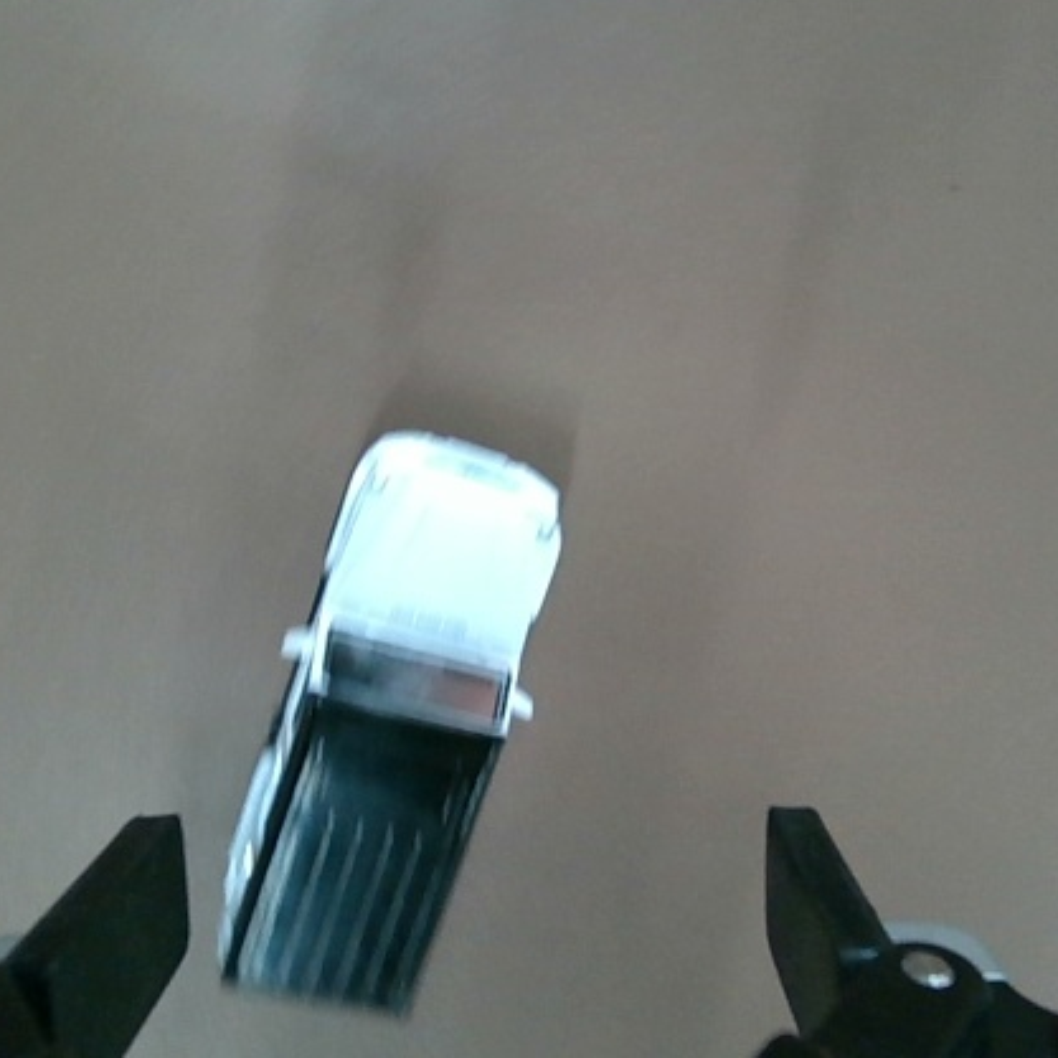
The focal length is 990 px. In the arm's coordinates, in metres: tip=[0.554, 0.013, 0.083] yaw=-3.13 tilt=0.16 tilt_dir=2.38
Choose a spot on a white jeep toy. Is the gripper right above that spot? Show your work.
White jeep toy: pixel (407, 716)
Where the gripper would land: (467, 699)
Gap right in the picture ≈ -0.013 m
Gap up in the picture ≈ -0.001 m
Picture right, in the arm's axes = (cos(yaw), sin(yaw)) = (cos(-3.13), sin(-3.13)) = (-1.000, -0.012)
Picture up, in the arm's axes = (-sin(yaw), cos(yaw)) = (0.012, -1.000)
Move = gap right × picture right + gap up × picture up = -0.013 × (-1.000, -0.012) + (-0.001) × (0.012, -1.000) = (0.013, 0.001) m
Target = tip + move = (0.554, 0.013) + (0.013, 0.001) = (0.567, 0.014) m
Distance to move = √(0.013² + 0.001²) = 0.013 m
Lined up (within 0.02 m)? 0.013 < 0.02, so yes
